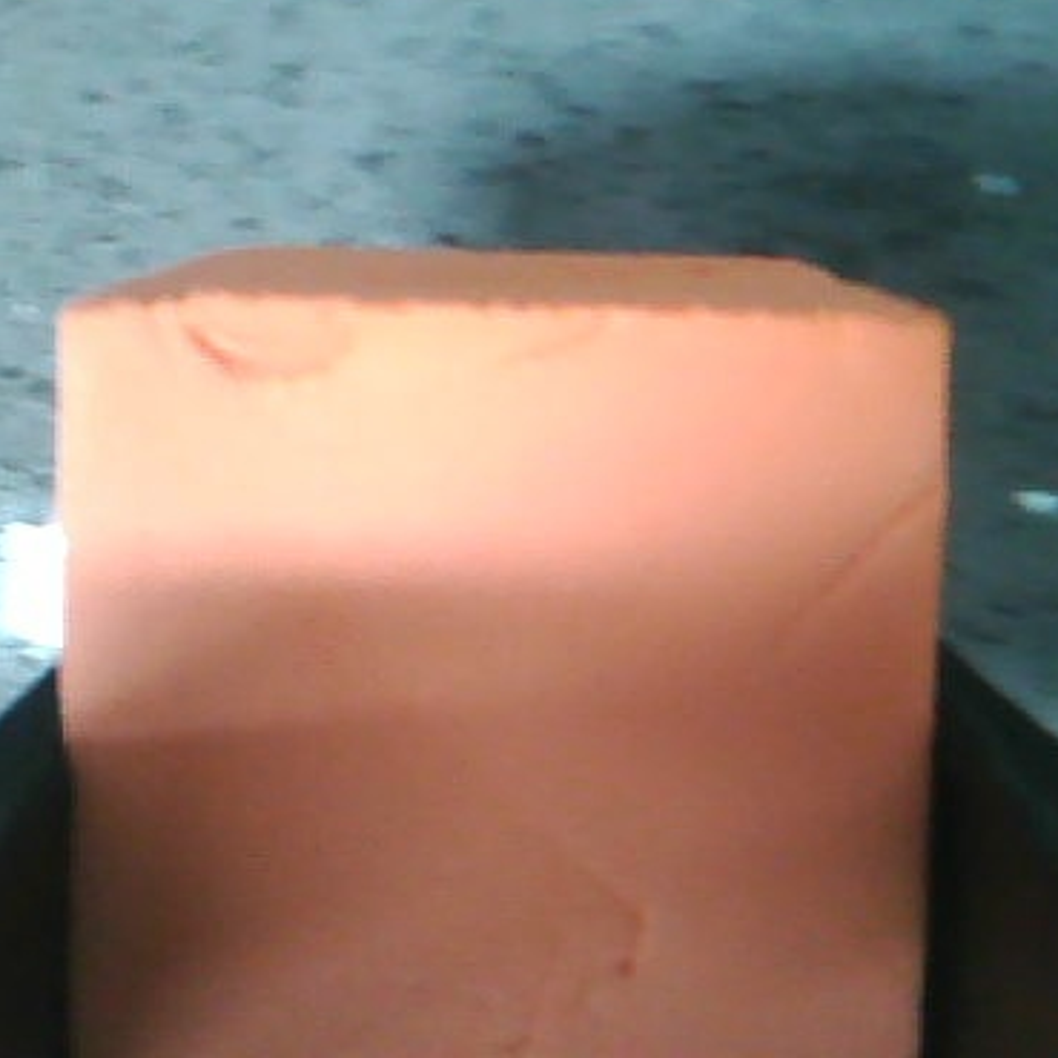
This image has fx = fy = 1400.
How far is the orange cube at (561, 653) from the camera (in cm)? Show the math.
Actual span: about 5.2 cm
Edge pixels: (64, 653), (936, 653)
Span in the image = 936 - 64 = 872 px
Distance from the camera = focal length * actual span / span in the image = 1400 * 5.2 / 872 = 8.3 cm
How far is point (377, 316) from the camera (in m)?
0.083
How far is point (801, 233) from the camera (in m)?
0.163
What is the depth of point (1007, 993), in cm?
6.5
